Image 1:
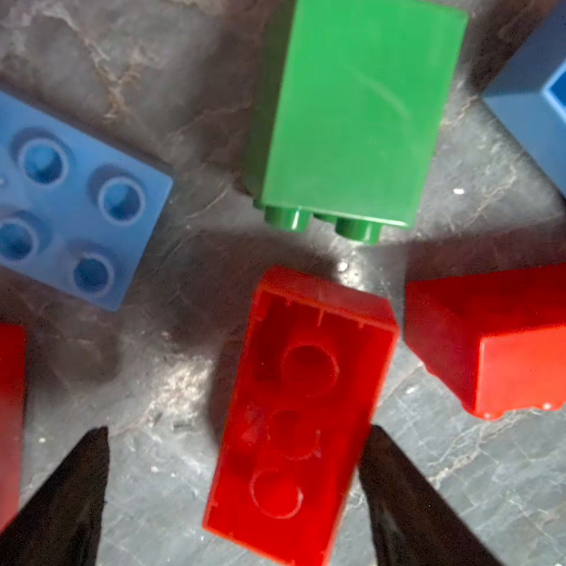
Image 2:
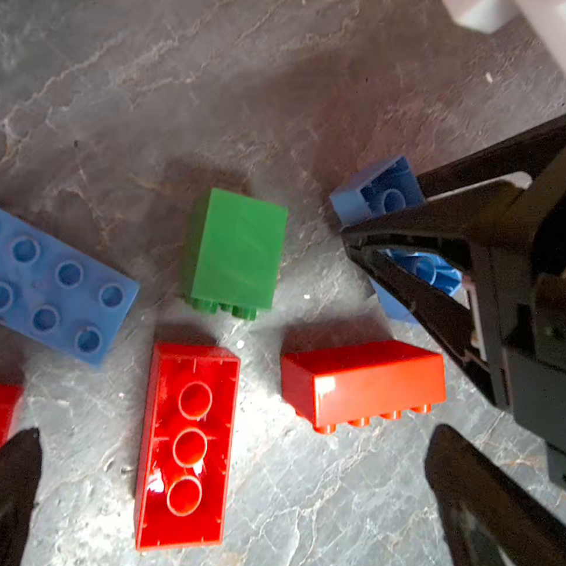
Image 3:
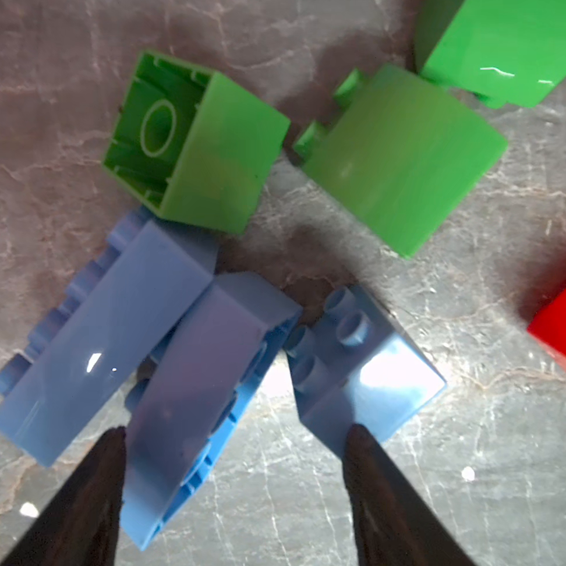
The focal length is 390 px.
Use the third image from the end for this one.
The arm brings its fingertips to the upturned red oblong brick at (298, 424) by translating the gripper 16 millimeters to the right, 8 millimeters up and 1 millimeter forward.
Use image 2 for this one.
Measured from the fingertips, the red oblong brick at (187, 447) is 65 millimeters away.
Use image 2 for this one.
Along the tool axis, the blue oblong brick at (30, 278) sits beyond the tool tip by 54 millimeters.
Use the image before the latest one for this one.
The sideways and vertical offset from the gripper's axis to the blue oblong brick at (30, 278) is 69 millimeters to the left and 11 millimeters up.
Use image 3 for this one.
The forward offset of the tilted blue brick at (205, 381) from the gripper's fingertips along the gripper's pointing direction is 8 millimeters.
